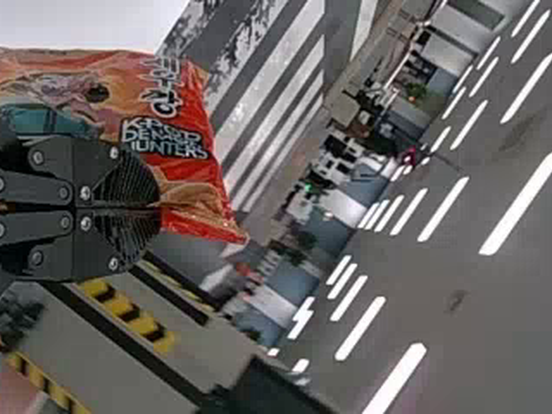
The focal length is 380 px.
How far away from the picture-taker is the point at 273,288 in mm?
12513

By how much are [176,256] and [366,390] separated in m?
2.723

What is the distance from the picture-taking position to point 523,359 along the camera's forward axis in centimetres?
243.1

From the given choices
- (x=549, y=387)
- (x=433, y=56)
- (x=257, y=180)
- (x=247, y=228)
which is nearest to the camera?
(x=549, y=387)

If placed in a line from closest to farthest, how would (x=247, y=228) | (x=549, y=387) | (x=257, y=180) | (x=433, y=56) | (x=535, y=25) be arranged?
(x=549, y=387), (x=257, y=180), (x=247, y=228), (x=535, y=25), (x=433, y=56)

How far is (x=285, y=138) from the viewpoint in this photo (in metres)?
5.431

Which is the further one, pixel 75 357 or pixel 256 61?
pixel 256 61

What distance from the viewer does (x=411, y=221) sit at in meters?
7.599

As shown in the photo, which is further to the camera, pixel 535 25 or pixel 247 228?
pixel 535 25

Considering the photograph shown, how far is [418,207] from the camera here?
7831 millimetres

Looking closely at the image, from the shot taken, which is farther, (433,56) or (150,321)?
(433,56)

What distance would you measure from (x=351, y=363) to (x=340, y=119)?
4020mm

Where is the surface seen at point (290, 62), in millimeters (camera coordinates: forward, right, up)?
(3571, 140, 1378)

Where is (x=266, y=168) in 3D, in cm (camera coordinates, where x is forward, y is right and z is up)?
(552.2, -13.9, 57.1)

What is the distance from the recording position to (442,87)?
38.429 feet

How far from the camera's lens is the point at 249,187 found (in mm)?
5270

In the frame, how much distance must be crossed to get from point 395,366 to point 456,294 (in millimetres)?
1031

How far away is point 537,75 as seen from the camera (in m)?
5.920

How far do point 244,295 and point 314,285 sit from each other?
2395mm

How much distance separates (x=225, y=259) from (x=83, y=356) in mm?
5182

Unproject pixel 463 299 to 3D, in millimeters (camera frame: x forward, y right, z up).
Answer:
(3688, 1852, -915)

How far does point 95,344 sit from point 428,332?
3.207m

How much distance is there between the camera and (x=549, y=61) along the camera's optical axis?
591.2cm
